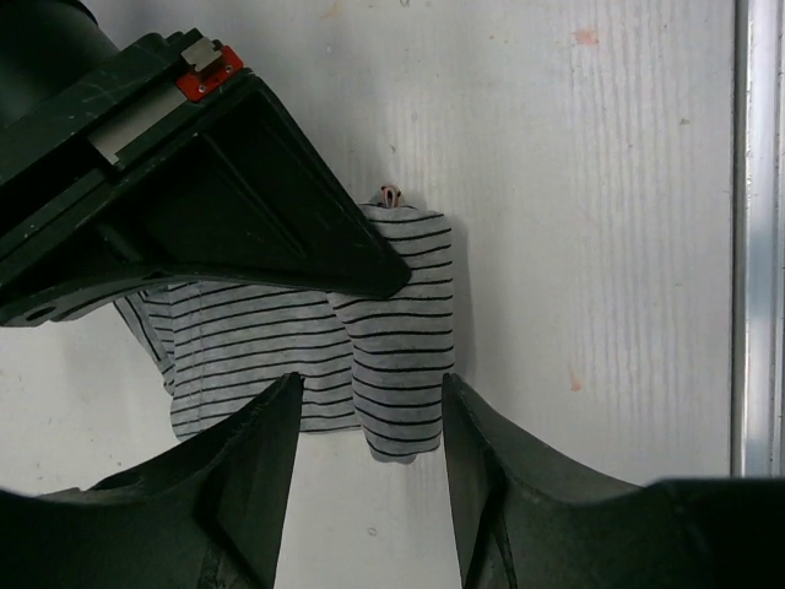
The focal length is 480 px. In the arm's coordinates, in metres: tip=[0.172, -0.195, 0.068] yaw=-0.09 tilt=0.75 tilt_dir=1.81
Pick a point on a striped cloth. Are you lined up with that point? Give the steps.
Striped cloth: at (372, 361)
Going straight down, the gripper lands at: (401, 353)
Offset right in the image ≈ -0.012 m
Offset up in the image ≈ -0.004 m
Image right, in the arm's axes = (cos(yaw), sin(yaw)) = (cos(-0.09), sin(-0.09)) = (0.996, -0.090)
Image up, in the arm's axes = (-sin(yaw), cos(yaw)) = (0.090, 0.996)
Move = offset right × image right + offset up × image up = -0.012 × (0.996, -0.090) + (-0.004) × (0.090, 0.996) = (-0.012, -0.003) m
Target = tip + move = (0.172, -0.195) + (-0.012, -0.003) = (0.160, -0.198) m
Length of the move = √((-0.012)² + (-0.003)²) = 0.012 m
Lined up (within 0.02 m)? 0.012 < 0.02, so yes
